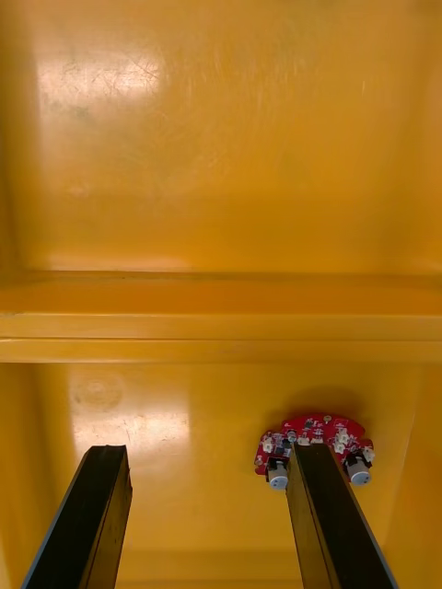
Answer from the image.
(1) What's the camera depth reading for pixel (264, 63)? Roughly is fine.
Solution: Roughly 8 inches.
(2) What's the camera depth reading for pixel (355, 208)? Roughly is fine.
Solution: Roughly 9 inches.
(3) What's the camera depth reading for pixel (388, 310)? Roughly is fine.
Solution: Roughly 8 inches.
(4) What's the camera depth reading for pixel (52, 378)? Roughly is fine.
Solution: Roughly 11 inches.
